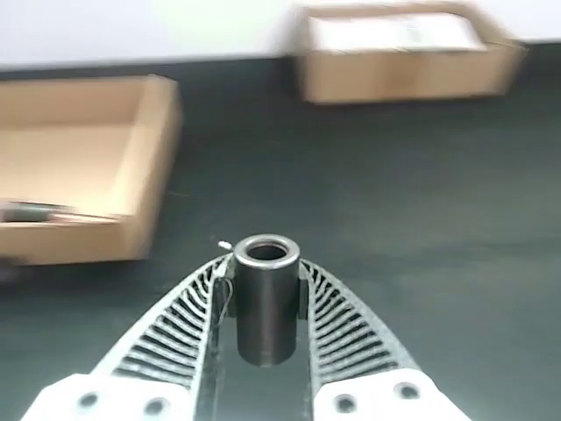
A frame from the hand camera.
Please tell me how long the dark sleeve at (266, 308) is.
Answer: About 42 mm, I think.
What width must the gripper clear to close on the dark sleeve at (266, 308)?
Answer: The dark sleeve at (266, 308): about 21 mm.
